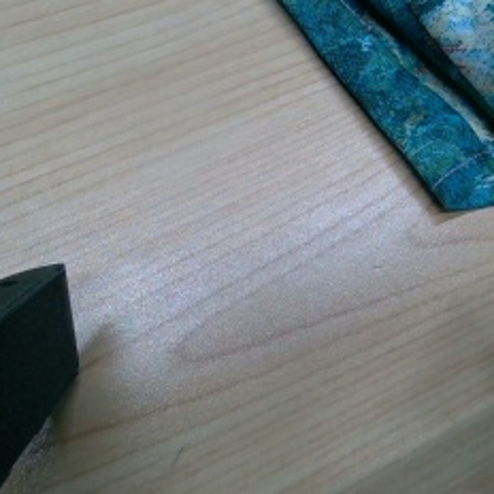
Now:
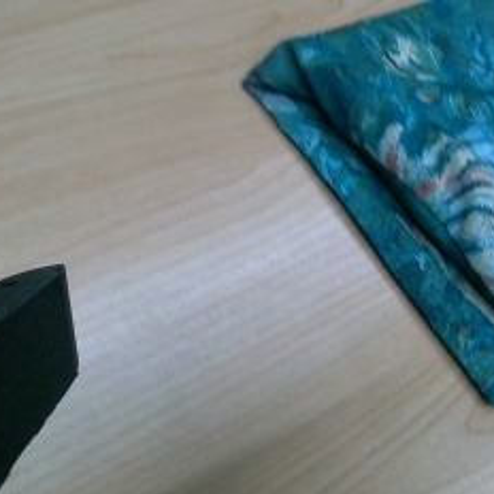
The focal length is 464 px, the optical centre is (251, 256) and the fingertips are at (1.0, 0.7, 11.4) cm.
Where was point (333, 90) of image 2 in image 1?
out of view
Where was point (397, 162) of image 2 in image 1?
out of view
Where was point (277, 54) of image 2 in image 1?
out of view
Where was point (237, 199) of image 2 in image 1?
out of view
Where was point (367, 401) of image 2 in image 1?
[276, 203]
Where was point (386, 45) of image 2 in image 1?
out of view
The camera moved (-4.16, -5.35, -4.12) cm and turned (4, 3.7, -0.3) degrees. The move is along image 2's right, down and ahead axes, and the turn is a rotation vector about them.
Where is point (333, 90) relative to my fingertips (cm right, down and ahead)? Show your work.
Same point in image 1: out of view, so can't triangulate
Estimated depth ≈ 20.0 cm
Right of the camera = (x − centre x) × depth / focal length = (333 − 251) × 20.0 / 464 = 3.5 cm
Down from the camera = (y − centre y) × depth / focal length = (90 − 256) × 20.0 / 464 = -7.2 cm
From the fingertips = (right, down, depth) − fingertips = (3.5, -7.2, 20.0) − (1.0, 0.7, 11.4) = (2.5, -7.9, 8.6) cm
Would closing now pinch that exact spot? no
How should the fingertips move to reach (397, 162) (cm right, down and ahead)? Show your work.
Same point in image 1: out of view, so can't triangulate
Estimated depth ≈ 18.3 cm
Right of the camera = (x − centre x) × depth / focal length = (397 − 251) × 18.3 / 464 = 5.8 cm
Down from the camera = (y − centre y) × depth / focal length = (162 − 256) × 18.3 / 464 = -3.7 cm
From the fingertips = (right, down, depth) − fingertips = (5.8, -3.7, 18.3) − (1.0, 0.7, 11.4) = (4.8, -4.4, 6.9) cm
Would closing now pinch that exact spot? no
